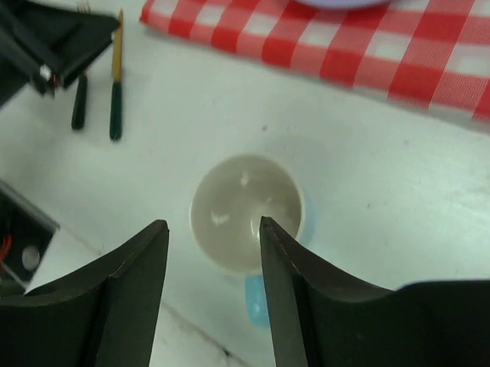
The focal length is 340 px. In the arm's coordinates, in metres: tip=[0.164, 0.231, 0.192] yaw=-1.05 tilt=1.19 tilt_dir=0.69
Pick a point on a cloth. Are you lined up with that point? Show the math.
Cloth: pixel (420, 48)
Spot straight below the gripper: (295, 252)
Offset right in the picture ≈ 0.123 m
Offset up in the picture ≈ 0.161 m
Picture right, in the arm's axes = (cos(yaw), sin(yaw)) = (cos(-1.05), sin(-1.05)) = (0.498, -0.867)
Picture up, in the arm's axes = (-sin(yaw), cos(yaw)) = (0.867, 0.498)
Move = offset right × picture right + offset up × picture up = 0.123 × (0.498, -0.867) + 0.161 × (0.867, 0.498) = (0.201, -0.026) m
Goal = tip + move = (0.164, 0.231) + (0.201, -0.026) = (0.365, 0.205) m
Length of the move = √(0.201² + (-0.026)²) = 0.203 m
Lined up (within 0.02 m)? 0.203 ≥ 0.02, so no
